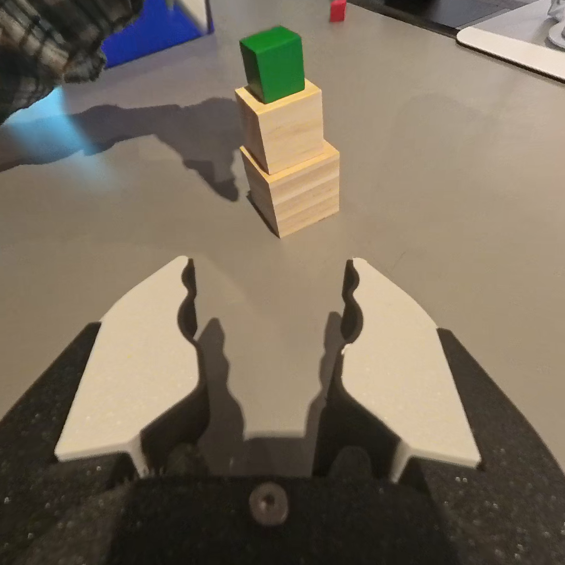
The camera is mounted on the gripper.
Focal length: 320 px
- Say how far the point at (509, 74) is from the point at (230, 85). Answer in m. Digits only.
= 0.304
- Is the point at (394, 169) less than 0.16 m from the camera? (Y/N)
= N
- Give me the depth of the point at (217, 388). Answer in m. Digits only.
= 0.178
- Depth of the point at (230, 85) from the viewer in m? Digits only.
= 0.403
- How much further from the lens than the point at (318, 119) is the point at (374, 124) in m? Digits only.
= 0.120
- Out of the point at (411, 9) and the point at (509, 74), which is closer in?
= point at (509, 74)
